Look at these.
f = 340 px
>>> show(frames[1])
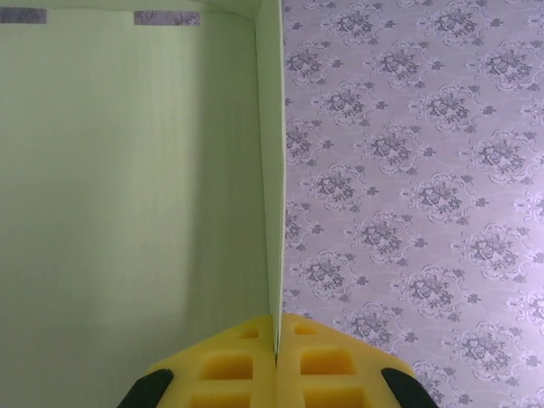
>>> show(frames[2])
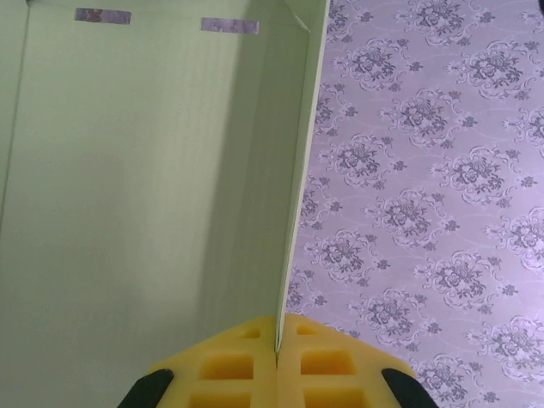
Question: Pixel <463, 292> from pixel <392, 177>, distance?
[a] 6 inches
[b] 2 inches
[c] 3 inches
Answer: a

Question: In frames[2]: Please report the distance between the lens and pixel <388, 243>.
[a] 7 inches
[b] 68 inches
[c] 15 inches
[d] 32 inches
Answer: c

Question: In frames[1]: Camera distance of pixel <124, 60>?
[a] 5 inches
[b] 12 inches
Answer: a

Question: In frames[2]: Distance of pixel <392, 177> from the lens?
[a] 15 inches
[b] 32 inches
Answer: a

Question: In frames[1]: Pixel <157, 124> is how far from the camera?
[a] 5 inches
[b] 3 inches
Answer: a

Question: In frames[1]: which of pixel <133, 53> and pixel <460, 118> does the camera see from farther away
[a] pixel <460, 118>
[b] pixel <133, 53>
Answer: a

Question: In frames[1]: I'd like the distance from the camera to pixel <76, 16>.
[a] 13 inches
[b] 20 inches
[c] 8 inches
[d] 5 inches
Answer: d

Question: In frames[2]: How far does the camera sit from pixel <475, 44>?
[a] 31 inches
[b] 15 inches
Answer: b

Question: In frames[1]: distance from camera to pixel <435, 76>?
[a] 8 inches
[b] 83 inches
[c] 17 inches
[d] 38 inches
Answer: c

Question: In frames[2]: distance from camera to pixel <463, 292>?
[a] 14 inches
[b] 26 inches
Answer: a

